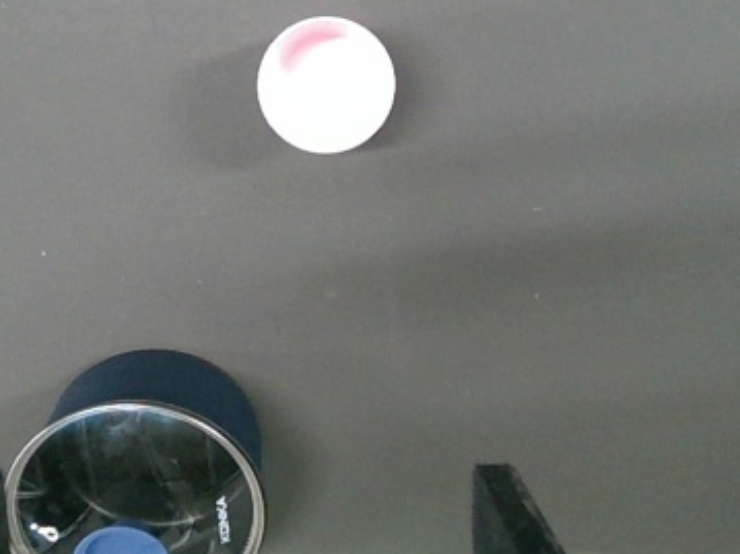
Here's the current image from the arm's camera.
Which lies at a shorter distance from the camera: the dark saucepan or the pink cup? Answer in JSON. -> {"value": "pink cup"}
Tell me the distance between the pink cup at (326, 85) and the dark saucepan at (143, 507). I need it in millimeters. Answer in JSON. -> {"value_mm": 302}
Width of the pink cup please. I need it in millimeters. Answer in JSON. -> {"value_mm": 78}
